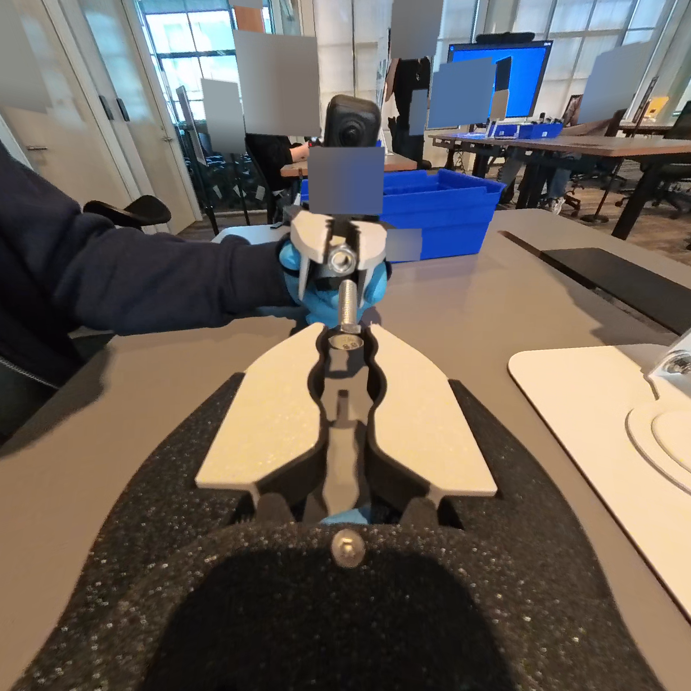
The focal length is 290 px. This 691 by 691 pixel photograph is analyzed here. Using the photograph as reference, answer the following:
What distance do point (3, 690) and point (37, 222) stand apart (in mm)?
340

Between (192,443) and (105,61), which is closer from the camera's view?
(192,443)

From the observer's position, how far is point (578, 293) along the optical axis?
366mm

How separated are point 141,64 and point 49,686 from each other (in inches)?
182.38

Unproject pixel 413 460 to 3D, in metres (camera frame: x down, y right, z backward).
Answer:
(0.028, 0.016, -0.070)

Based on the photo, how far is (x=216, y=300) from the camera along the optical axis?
12.98 inches

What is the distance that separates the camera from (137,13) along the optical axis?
2817 millimetres

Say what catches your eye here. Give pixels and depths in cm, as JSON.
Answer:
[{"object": "silver bolt", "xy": [347, 303], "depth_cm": 15.3}, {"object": "nut", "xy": [342, 260], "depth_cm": 17.0}, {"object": "grey table", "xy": [467, 306], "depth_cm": 35.2}, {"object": "black mat", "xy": [617, 284], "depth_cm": 37.9}, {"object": "blue plastic bin", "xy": [441, 209], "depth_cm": 41.8}]

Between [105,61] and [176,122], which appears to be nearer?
[105,61]

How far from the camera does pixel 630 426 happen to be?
0.200 m

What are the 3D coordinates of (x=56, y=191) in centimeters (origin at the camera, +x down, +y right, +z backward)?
(-16.5, -30.9, -31.0)

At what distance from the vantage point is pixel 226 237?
1.132ft

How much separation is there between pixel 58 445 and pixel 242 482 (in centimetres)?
25.2

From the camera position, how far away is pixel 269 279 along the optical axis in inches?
13.00

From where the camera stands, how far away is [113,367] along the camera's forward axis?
0.947 feet

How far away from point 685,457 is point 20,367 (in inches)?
19.59

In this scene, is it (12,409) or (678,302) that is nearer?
(12,409)

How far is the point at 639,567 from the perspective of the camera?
145mm
